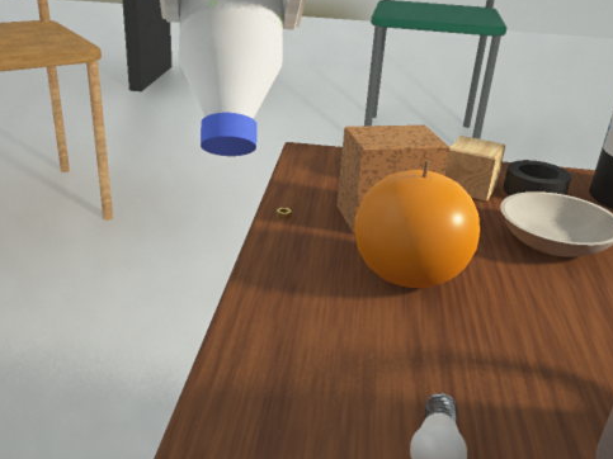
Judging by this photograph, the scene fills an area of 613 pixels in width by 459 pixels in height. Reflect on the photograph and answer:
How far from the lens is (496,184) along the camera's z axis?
0.55 meters

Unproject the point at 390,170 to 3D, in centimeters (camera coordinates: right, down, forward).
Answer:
(5.7, -4.0, 44.1)

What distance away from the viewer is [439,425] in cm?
26.5

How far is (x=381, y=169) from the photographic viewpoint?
0.44m

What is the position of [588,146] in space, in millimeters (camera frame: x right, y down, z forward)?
(1083, -319, 2516)

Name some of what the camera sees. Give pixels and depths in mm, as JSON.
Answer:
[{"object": "block", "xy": [475, 165], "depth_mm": 512}, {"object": "bowl", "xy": [560, 223], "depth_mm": 482}, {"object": "bulb", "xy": [439, 440], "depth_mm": 258}, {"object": "bottle", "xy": [231, 37], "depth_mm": 326}]

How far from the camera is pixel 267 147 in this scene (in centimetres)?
230.9

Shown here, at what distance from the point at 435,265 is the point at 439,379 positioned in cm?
6.9

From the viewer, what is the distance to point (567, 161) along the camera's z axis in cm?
235.6

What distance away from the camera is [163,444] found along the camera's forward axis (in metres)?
0.28

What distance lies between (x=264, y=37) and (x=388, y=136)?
14.7 cm

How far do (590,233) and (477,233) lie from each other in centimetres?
13.5

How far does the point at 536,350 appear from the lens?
0.35 metres

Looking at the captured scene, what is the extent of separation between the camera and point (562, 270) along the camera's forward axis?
0.43 metres

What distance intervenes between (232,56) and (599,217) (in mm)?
297
